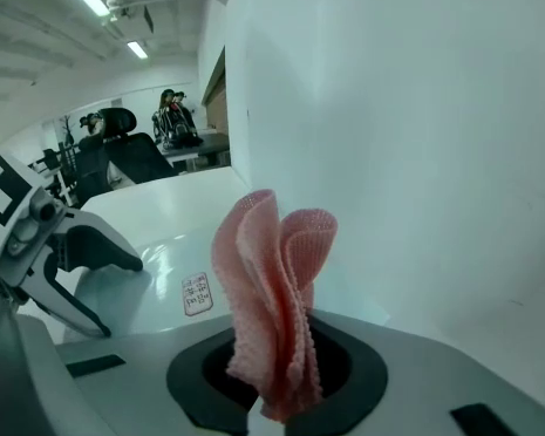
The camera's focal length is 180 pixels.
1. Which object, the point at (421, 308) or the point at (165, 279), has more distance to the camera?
point at (421, 308)
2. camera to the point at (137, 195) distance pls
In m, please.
0.533
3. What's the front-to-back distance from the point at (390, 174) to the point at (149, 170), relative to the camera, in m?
0.752
